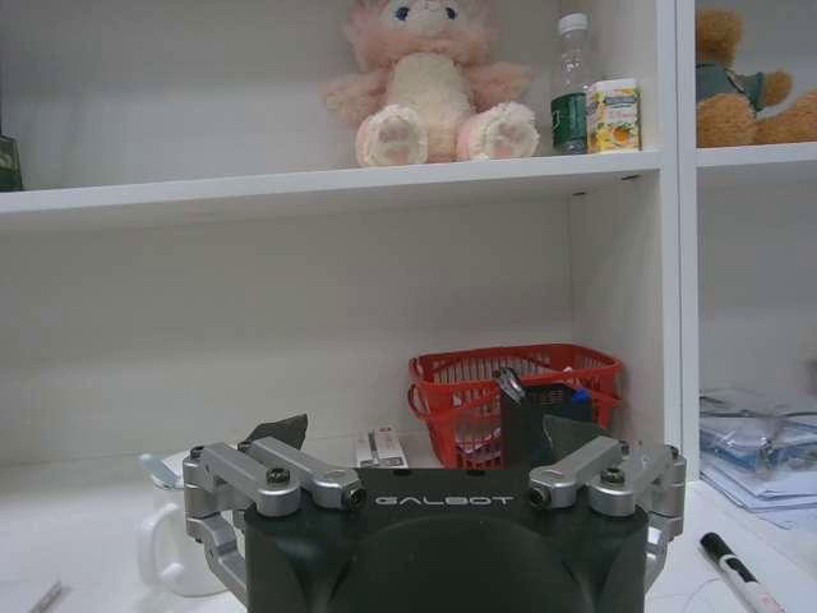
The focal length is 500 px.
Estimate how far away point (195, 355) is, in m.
0.723
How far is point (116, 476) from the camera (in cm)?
65.4
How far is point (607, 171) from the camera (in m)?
0.491
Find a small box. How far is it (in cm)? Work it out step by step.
Location: (614, 101)
Endpoints: (587, 116), (638, 116)
Size in the image = 638 - 587 = 51 px
Actual size: about 5.1 cm
Depth = focal length * actual size / size in the image = 500 * 5.1 / 51 = 50.0 cm
